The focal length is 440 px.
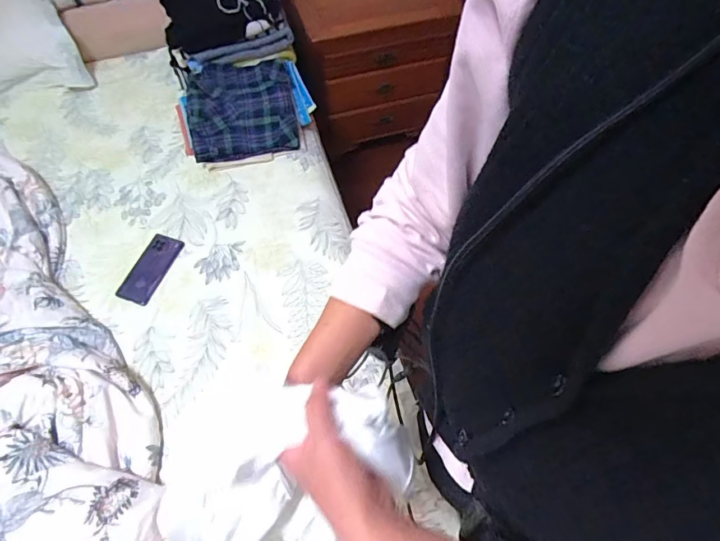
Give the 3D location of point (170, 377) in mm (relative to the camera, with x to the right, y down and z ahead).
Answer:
(-379, 215, 876)

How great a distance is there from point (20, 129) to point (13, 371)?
2.824ft

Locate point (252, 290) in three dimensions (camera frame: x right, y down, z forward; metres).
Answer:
(-0.240, 0.044, 0.970)

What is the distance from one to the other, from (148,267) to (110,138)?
1.712 ft

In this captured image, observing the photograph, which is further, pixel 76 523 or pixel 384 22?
pixel 384 22

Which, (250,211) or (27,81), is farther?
(27,81)

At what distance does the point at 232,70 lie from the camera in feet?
4.09

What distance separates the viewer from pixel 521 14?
0.21 m

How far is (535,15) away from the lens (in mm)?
208

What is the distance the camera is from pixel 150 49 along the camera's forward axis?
150.3 centimetres

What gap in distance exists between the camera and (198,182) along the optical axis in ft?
3.77

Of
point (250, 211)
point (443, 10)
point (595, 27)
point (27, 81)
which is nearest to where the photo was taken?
point (595, 27)

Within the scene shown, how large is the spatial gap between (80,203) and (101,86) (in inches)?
20.37

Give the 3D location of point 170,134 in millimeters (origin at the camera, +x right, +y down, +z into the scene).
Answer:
(-552, -397, 1275)

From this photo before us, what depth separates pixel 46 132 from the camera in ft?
4.26

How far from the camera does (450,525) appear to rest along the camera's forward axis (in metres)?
0.46

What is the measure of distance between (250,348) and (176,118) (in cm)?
78.5

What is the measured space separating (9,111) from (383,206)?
1.49m

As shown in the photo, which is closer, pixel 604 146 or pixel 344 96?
pixel 604 146

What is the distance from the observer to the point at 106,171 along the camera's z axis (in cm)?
119.3

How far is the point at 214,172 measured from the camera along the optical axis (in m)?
1.17

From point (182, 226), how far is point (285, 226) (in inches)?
9.96

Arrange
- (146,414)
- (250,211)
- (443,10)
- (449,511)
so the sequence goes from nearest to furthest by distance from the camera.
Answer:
1. (449,511)
2. (146,414)
3. (250,211)
4. (443,10)
